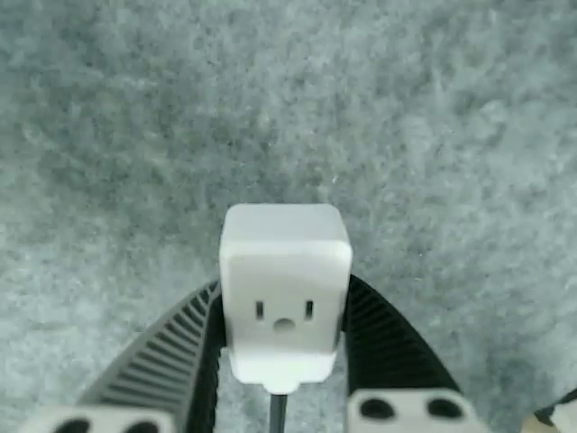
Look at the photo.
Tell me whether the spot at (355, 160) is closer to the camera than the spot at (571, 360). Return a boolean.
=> true
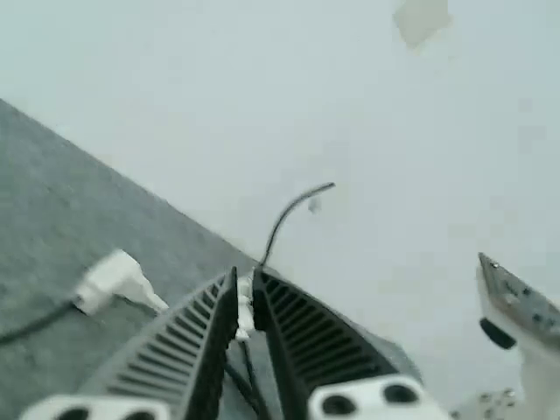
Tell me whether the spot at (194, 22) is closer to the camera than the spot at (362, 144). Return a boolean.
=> true
